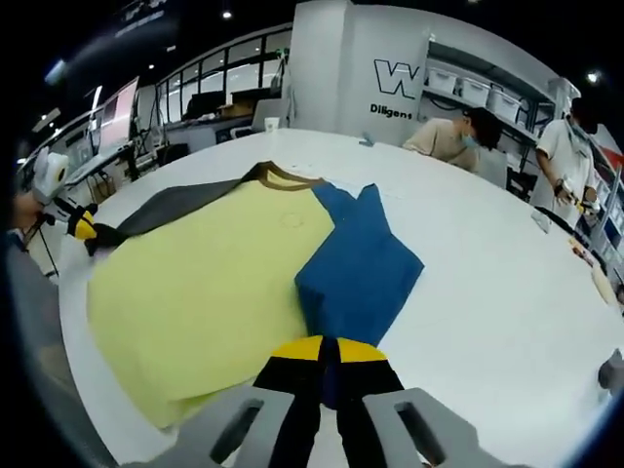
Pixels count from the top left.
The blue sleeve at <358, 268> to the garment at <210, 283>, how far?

The distance of the blue sleeve at <358, 268> from the garment at <210, 283> is about 13.0 cm.

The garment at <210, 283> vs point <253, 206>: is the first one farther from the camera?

no

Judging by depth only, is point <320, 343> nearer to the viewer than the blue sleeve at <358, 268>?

yes

